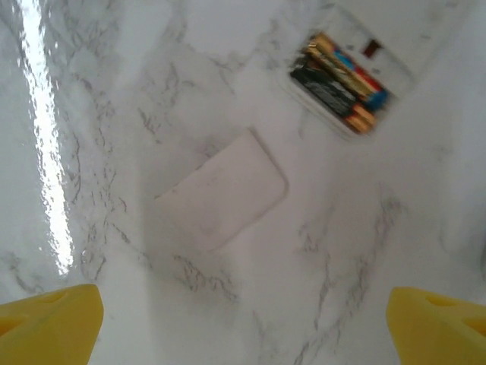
To reach the loose cover at column 220, row 190, the batteries would have to move horizontally in the image, toward the left.
If the robot picked up the remote, it would carry it to the loose cover at column 220, row 190 by moving it to the left in the frame.
The loose cover at column 220, row 190 is the target; the vertical direction the remote needs to travel in the image is down.
Sliding the loose cover at column 220, row 190 over to the batteries would move it in the image in this vertical direction: up.
